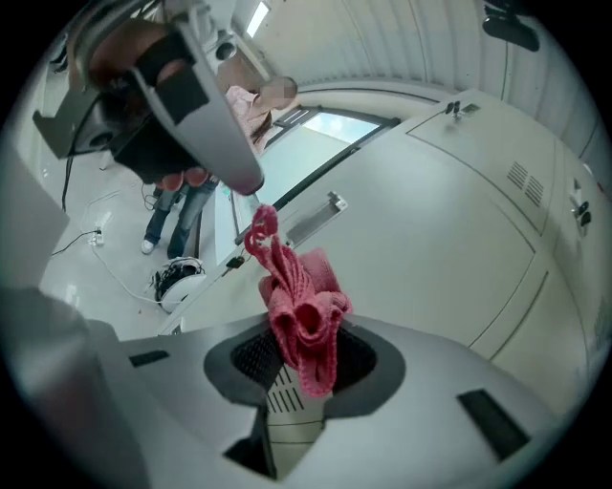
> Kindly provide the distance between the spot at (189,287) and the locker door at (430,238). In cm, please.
109.5 cm
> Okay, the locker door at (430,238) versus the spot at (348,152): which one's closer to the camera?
The locker door at (430,238)
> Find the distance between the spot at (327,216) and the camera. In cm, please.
19.3 cm
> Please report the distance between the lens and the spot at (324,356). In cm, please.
7.2 cm
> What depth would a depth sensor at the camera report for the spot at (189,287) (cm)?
74.0 cm
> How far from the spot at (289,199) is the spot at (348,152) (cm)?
71.7 cm
